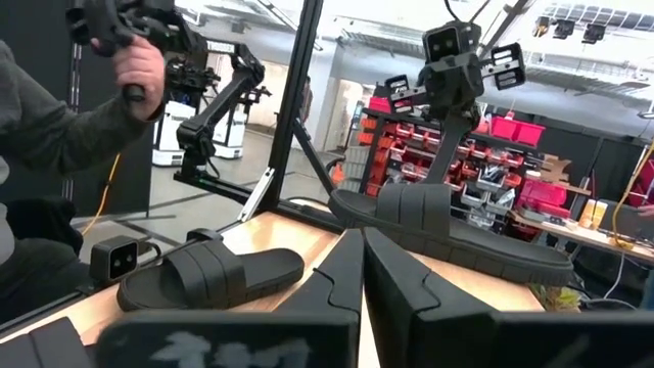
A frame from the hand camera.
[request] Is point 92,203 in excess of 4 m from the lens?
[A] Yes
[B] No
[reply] B
